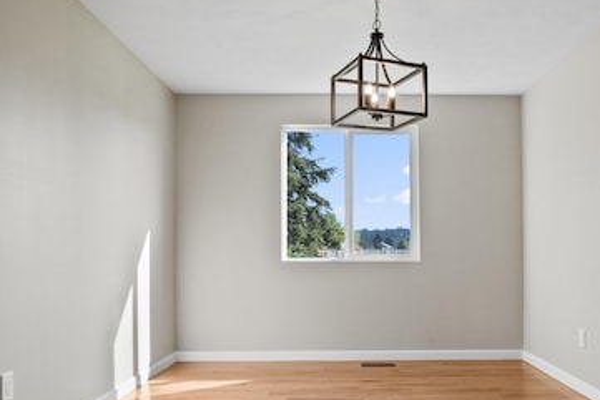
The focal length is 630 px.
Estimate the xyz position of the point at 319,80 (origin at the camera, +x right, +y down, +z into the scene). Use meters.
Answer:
(0.18, -0.99, 5.39)

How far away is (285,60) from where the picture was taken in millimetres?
4848

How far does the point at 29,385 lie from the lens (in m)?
3.04

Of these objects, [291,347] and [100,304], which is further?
[291,347]

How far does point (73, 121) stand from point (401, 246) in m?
3.20

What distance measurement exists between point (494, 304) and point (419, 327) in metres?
0.72

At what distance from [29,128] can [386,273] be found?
3471 mm

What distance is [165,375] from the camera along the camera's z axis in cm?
508

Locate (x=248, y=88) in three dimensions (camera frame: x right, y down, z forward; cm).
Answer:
(-44, -96, 569)

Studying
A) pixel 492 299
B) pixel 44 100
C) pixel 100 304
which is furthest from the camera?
pixel 492 299

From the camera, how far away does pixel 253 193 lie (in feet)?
19.2

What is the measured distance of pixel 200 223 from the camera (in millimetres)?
5835

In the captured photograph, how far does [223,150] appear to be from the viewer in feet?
19.3

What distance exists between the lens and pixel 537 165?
208 inches

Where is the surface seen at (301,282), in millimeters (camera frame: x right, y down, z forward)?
(21, 765, 5761)

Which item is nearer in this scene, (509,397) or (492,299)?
(509,397)

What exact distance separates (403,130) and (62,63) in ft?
10.4

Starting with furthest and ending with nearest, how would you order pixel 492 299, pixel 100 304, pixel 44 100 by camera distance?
pixel 492 299 > pixel 100 304 > pixel 44 100

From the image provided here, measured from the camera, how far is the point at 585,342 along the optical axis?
414cm

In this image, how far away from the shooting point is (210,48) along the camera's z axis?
182 inches

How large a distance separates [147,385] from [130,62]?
237 cm

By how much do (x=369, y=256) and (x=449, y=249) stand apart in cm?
74

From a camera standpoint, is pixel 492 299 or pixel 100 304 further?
pixel 492 299
